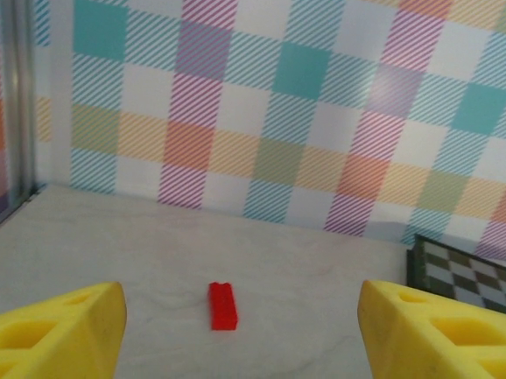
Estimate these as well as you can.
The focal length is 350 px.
(1) Before I do anything, I need to know how wide the small red brick is. Give it in inches. Leave out the unit.
Solution: 1.4
(2) Please, the length of the small red brick (inches)? Leave out the unit.
Solution: 2.4
